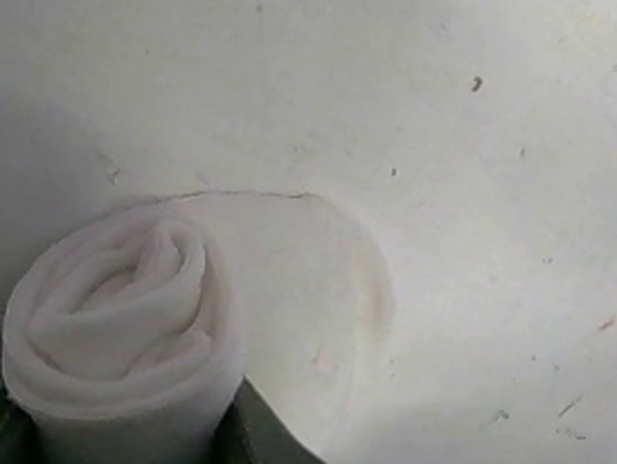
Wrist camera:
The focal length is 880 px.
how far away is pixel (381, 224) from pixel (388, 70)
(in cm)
3.2 cm
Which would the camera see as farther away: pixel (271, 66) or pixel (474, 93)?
Pixel (474, 93)
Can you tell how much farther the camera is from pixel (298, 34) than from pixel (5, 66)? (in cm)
2.8 cm
